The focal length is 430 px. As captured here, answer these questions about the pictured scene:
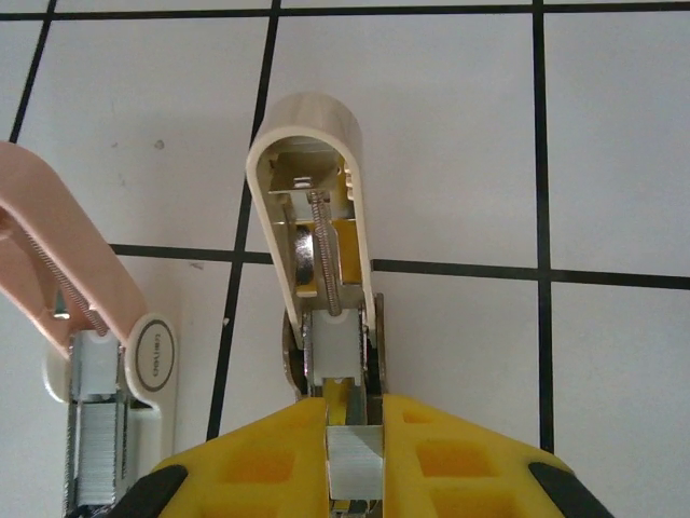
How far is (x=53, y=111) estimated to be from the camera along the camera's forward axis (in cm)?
16.9

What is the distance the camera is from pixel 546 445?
12.2 cm

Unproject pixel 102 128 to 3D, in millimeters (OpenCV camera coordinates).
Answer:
(-94, -52, 164)

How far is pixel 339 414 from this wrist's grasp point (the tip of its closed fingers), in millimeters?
18

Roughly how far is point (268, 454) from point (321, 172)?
5.1 centimetres

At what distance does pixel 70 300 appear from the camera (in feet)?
0.373

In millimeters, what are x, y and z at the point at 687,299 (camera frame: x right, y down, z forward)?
(103, 11, 127)

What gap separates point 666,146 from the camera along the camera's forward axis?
13.8 centimetres

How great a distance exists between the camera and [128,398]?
4.84 inches

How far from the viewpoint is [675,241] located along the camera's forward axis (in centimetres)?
13.1

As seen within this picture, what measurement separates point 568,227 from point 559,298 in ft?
0.077

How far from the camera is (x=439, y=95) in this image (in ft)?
0.497

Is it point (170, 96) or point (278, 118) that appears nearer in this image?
point (278, 118)

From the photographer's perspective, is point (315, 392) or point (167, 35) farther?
point (167, 35)

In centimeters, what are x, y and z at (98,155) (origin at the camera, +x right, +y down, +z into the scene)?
(-9.4, -4.1, 16.2)

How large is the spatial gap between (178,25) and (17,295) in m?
0.125

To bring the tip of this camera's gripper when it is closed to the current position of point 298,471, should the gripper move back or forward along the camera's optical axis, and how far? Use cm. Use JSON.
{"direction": "back", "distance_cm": 3.1}

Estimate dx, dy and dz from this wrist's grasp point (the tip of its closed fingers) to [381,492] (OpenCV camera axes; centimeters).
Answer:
(0.7, 2.1, 0.9)

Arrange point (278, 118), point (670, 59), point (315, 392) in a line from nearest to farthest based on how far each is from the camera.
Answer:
1. point (278, 118)
2. point (315, 392)
3. point (670, 59)

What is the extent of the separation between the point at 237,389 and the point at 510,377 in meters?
0.084

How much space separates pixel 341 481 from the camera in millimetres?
100

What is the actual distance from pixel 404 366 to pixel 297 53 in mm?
122

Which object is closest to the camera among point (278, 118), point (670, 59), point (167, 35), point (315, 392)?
point (278, 118)

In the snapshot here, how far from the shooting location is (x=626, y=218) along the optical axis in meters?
0.134

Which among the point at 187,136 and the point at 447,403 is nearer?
the point at 447,403

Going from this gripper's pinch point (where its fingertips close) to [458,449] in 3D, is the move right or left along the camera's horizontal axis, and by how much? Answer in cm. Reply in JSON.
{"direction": "right", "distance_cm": 1.7}

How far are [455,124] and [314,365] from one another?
9.5cm
